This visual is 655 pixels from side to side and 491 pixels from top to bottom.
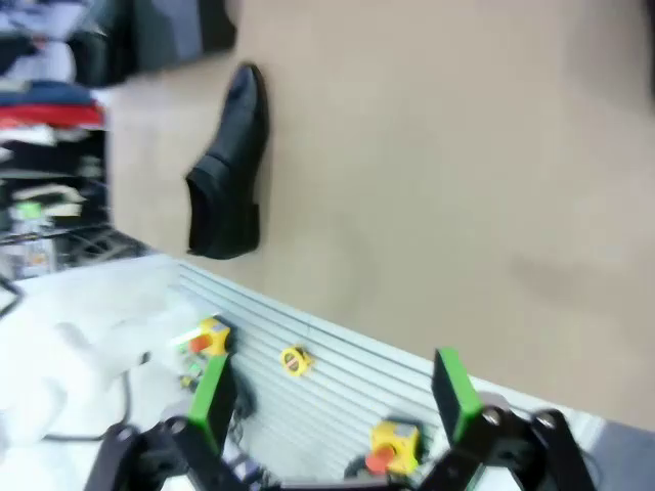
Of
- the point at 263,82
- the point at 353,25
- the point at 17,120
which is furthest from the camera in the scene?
the point at 17,120

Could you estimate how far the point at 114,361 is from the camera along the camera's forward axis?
0.73m

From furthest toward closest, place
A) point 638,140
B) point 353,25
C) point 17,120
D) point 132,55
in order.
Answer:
point 17,120 > point 132,55 > point 353,25 > point 638,140

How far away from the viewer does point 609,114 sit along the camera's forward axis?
24.1 centimetres

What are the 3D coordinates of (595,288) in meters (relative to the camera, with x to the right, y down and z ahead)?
(0.243, 0.034, 0.275)

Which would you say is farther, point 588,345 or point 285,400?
point 285,400

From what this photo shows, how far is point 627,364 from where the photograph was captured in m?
0.26

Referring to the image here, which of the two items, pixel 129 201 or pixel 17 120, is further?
pixel 17 120

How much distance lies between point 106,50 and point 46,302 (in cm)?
153.3

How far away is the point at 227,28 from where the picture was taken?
474mm

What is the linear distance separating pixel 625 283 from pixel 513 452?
0.27 metres

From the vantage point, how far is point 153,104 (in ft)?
2.20

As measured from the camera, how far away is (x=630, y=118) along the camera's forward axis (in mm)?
228

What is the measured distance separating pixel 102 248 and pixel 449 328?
11.808 ft

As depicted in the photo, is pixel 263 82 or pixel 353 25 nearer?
pixel 353 25

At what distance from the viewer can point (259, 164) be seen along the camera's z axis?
49.1 cm

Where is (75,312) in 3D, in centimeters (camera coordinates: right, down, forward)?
(-127.6, 30.9, 156.7)

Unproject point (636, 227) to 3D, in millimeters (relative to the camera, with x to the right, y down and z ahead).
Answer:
(269, -21, 243)

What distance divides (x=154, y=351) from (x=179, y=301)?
17.5 cm

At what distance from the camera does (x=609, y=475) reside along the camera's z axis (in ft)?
1.23

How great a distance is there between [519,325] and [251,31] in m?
0.52

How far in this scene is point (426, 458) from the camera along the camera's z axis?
1.869 ft

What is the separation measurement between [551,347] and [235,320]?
68.9cm
